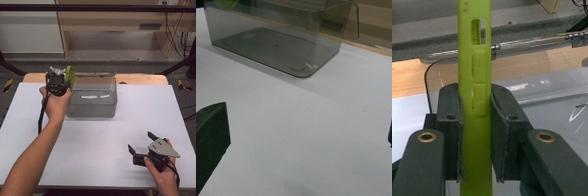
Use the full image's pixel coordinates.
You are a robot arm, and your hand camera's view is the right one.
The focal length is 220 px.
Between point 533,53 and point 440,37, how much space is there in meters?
1.24

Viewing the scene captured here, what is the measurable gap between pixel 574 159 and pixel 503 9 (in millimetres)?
1748

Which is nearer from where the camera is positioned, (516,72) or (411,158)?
(411,158)

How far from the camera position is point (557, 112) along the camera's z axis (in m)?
0.30

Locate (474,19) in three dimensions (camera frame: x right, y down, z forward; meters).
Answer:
(-0.007, -0.033, 0.092)

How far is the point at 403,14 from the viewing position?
1504 millimetres

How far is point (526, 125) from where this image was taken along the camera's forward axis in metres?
0.08

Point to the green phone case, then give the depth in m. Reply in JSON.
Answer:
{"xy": [475, 69], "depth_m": 0.094}

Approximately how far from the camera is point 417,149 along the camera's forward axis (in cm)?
6.4

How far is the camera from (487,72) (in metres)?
0.10

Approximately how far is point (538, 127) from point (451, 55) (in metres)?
0.14

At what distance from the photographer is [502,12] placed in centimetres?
165.0

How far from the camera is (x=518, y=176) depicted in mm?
85

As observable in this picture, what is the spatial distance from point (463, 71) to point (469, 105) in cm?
1.5

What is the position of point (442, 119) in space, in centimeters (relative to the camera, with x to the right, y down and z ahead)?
(-1.7, 0.8, 7.7)

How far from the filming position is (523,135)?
0.267ft

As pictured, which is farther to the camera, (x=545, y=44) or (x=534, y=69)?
(x=534, y=69)

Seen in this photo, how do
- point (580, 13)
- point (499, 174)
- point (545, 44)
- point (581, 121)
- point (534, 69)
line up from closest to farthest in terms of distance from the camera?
point (499, 174) < point (545, 44) < point (534, 69) < point (581, 121) < point (580, 13)
